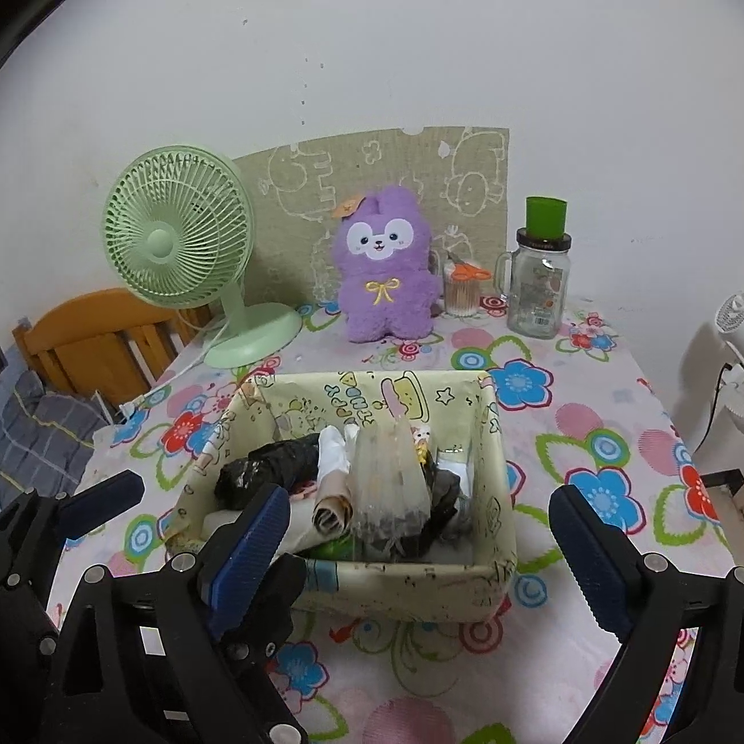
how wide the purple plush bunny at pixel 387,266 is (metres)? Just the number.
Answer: 0.122
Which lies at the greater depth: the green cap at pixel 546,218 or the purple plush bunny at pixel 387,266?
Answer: purple plush bunny
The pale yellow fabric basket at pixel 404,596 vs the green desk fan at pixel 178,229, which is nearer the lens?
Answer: pale yellow fabric basket
